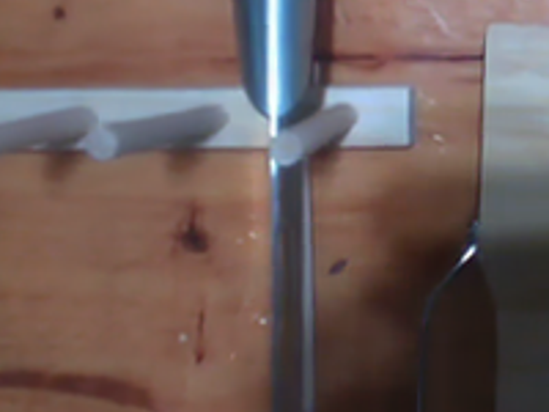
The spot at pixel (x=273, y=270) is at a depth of 42.9 cm.
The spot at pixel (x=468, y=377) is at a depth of 41.9 cm.
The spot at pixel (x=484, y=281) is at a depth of 41.4 cm.
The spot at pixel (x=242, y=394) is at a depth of 43.9 cm.
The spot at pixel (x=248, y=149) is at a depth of 42.7 cm.
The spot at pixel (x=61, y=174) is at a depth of 44.3 cm.
